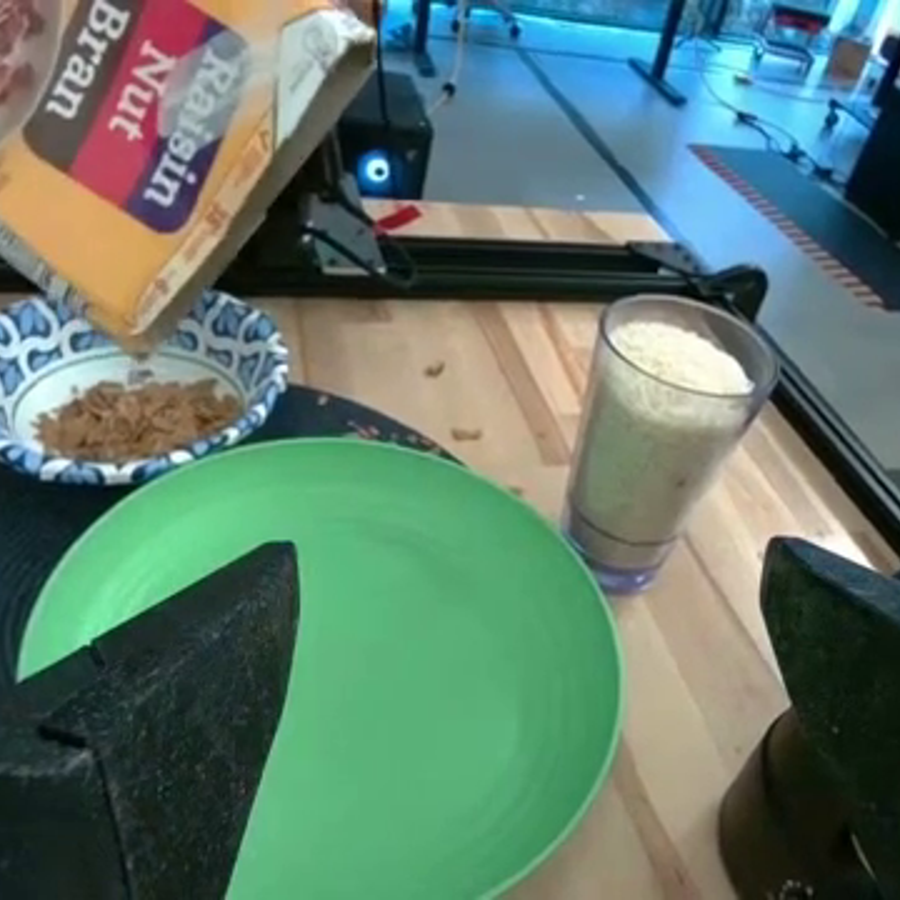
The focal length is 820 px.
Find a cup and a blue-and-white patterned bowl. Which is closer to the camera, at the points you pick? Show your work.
Cup: at (673, 403), depth ~ 36.4 cm
Blue-and-white patterned bowl: at (31, 358), depth ~ 47.7 cm
Comparison: 36.4 < 47.7
Closer: cup
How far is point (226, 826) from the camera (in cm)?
8.3
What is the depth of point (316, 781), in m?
0.34
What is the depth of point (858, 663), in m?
0.09
